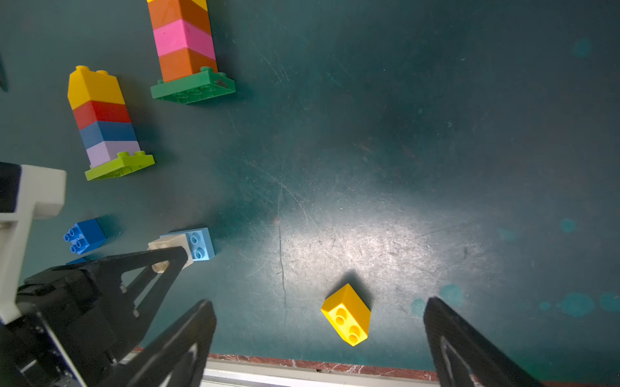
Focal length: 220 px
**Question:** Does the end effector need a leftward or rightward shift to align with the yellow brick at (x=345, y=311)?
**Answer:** right

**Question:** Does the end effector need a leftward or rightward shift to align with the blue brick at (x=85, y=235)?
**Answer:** left

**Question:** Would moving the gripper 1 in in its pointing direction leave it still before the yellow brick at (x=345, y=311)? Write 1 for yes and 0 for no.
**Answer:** 1

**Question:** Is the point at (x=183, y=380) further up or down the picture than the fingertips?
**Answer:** down

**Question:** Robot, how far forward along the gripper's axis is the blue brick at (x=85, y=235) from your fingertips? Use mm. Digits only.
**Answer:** 161

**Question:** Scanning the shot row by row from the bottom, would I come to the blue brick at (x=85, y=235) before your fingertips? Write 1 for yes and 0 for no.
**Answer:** 0

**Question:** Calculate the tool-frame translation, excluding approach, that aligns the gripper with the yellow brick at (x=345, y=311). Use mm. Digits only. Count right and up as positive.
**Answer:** [24, -71]

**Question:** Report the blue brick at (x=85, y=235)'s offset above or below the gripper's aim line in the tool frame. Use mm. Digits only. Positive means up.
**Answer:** -86

